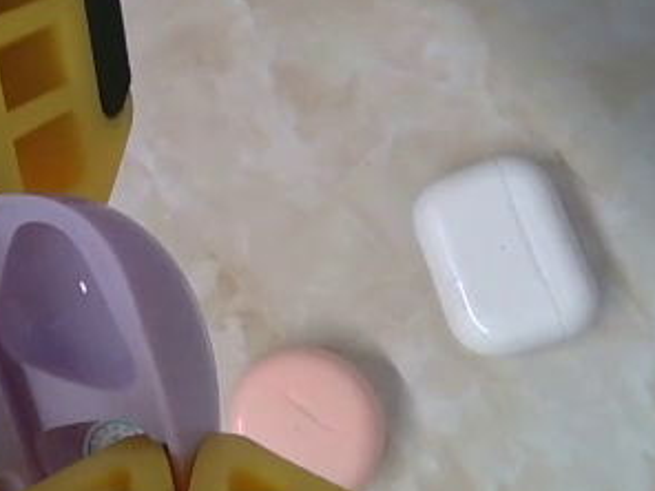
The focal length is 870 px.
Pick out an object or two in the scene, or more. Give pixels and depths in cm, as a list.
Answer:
- white case [505,253]: 27.7 cm

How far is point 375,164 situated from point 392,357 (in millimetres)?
66

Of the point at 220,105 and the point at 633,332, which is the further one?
the point at 220,105

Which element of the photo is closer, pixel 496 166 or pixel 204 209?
pixel 496 166

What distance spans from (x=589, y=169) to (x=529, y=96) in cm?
3.1

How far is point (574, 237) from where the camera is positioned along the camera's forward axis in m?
0.280

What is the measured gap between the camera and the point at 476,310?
0.906 feet

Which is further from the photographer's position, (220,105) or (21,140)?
(220,105)

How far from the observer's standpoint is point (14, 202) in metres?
0.079

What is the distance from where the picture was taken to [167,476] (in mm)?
81

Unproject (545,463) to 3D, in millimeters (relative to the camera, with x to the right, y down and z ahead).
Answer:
(64, 65, 283)

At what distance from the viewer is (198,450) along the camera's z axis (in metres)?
0.088

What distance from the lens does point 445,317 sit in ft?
0.930

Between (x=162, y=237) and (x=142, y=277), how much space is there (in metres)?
0.234

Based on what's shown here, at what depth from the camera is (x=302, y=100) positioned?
1.038 feet

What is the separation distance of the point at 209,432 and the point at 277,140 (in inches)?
9.16

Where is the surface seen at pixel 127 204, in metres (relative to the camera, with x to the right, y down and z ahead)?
(-0.074, -0.015, 0.315)

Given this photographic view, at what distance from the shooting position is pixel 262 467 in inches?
3.34
